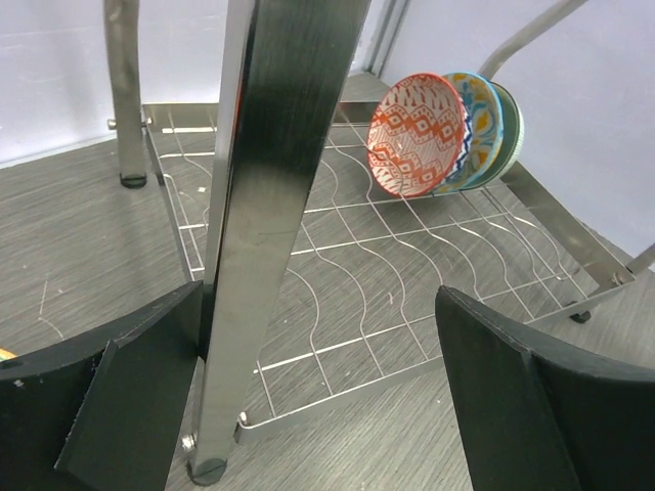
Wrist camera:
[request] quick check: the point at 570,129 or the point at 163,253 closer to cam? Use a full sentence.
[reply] Measured from the camera, the closer of the point at 570,129 and the point at 163,253 is the point at 163,253.
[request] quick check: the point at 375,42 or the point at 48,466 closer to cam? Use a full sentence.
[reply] Measured from the camera, the closer of the point at 375,42 and the point at 48,466 is the point at 48,466.
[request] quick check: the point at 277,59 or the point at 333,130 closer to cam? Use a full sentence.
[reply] Measured from the camera, the closer of the point at 277,59 and the point at 333,130 is the point at 277,59.
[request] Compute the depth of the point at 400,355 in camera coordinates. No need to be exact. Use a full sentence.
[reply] The point at 400,355 appears at a camera distance of 33 cm.
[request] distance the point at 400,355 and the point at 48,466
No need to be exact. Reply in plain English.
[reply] Straight-line distance, the point at 400,355 to the point at 48,466: 29 cm.
